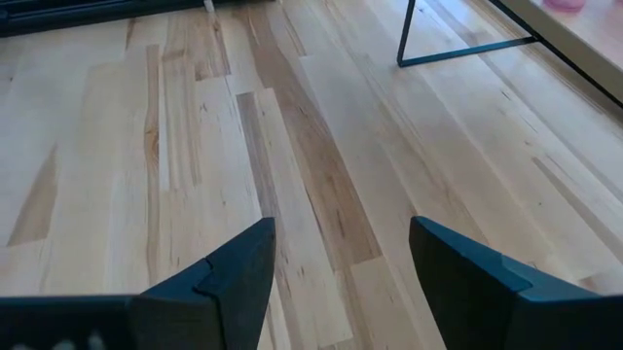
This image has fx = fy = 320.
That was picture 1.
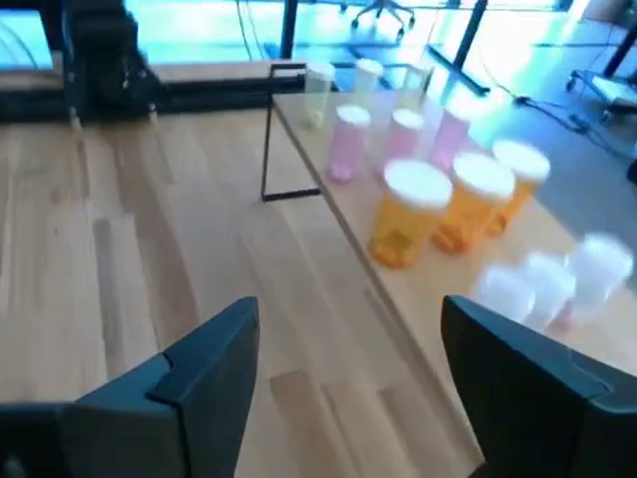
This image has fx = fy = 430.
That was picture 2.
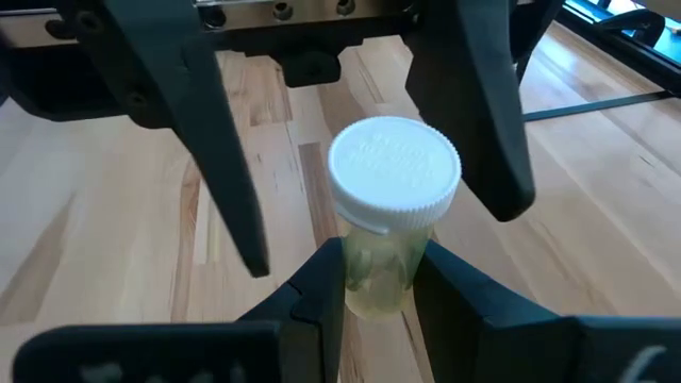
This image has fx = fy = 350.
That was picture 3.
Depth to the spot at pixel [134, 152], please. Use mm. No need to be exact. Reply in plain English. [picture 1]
Estimated at 318 millimeters.
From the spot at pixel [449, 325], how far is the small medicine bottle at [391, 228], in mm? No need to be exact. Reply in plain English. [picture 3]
Around 25 millimeters.
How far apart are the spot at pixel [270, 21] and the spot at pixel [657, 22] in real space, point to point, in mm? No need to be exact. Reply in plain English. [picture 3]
Approximately 518 millimeters.
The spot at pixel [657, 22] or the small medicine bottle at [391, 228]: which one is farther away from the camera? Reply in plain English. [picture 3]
Probably the spot at pixel [657, 22].
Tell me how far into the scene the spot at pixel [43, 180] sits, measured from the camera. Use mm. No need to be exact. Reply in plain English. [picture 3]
I'd estimate 295 millimeters.
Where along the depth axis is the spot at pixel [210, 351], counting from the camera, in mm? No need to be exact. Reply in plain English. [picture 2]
The spot at pixel [210, 351] sits about 74 millimeters away.
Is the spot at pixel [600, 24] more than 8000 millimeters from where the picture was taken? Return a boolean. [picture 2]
false
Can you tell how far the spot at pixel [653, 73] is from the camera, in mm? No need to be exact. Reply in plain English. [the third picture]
It's roughly 382 millimeters from the lens.
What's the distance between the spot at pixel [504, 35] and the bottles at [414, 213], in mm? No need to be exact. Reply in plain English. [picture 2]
Around 4146 millimeters.
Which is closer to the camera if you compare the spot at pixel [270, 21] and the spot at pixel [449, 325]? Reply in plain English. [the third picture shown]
The spot at pixel [449, 325], it seems.
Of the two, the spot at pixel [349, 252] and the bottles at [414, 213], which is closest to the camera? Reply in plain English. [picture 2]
The closer one is the bottles at [414, 213].
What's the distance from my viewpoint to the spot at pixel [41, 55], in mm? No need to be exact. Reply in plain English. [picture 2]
I'd say 700 millimeters.
